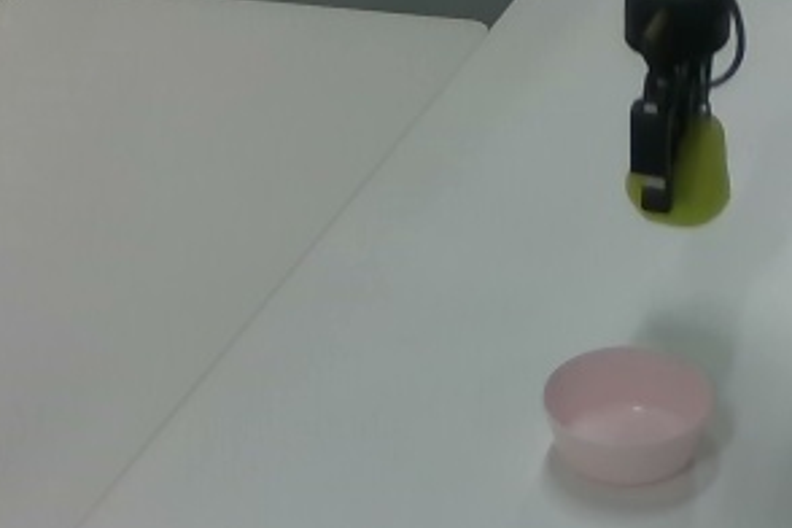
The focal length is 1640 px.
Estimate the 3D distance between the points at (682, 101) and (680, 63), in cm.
3.8
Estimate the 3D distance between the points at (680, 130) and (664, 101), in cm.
3.4
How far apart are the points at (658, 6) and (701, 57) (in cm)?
4.8
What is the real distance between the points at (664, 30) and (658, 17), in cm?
1.0
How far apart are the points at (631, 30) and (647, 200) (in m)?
0.13
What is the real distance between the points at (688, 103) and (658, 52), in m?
0.05
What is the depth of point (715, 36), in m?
1.12
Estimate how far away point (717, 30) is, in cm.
112.0
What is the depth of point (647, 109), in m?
1.12
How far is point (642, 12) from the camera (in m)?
1.11
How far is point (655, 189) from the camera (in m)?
1.19
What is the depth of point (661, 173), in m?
1.15
